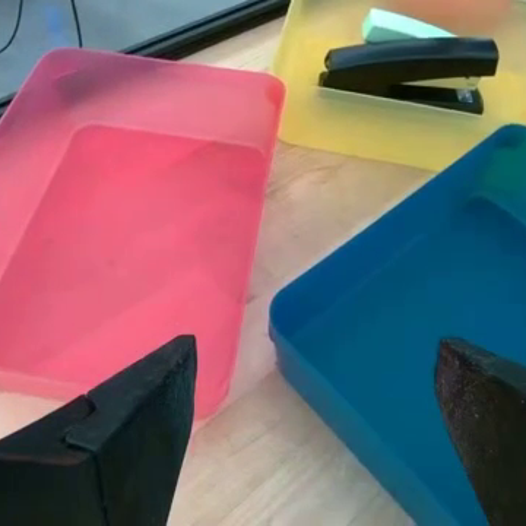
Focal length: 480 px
Which is closer to your fingertips, the translucent yellow tray at pixel (357, 124) or the black stapler at pixel (379, 70)?
Answer: the translucent yellow tray
how far till the fingertips are even with the blue tray at pixel (522, 260)
A rough figure will do. Spell it out.
Answer: ten inches
Exercise: find the lateral displacement from the fingertips to the blue tray at pixel (522, 260). A rough figure will do. Spell it out.
Answer: right by seven inches
